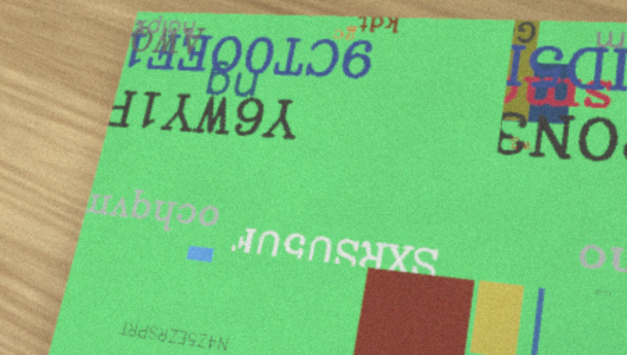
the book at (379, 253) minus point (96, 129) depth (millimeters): -63
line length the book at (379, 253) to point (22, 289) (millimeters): 110
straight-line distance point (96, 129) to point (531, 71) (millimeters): 127
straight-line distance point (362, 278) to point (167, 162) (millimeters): 59
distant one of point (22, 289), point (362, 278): point (22, 289)
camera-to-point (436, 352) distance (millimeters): 204
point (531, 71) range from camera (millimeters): 217
